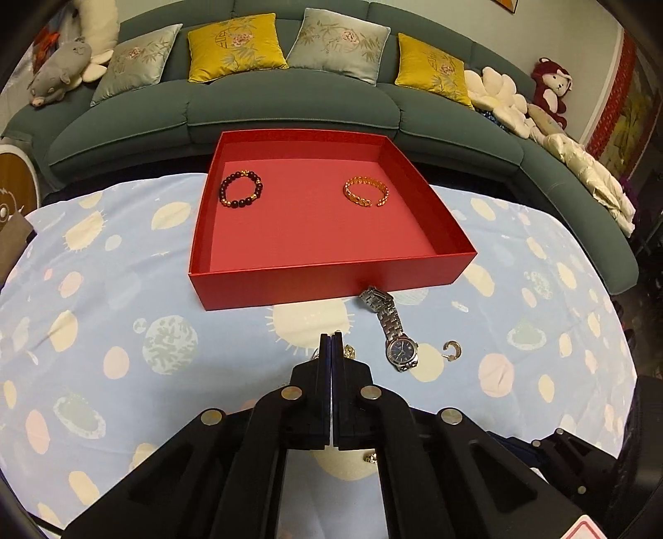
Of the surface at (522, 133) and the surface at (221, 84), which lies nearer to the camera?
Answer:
I'd say the surface at (221, 84).
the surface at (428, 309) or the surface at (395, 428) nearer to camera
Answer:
the surface at (395, 428)
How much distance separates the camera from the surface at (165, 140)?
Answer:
I'd say 613 mm.
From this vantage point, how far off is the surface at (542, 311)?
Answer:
Roughly 253 mm.
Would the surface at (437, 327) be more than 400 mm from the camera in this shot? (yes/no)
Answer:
no
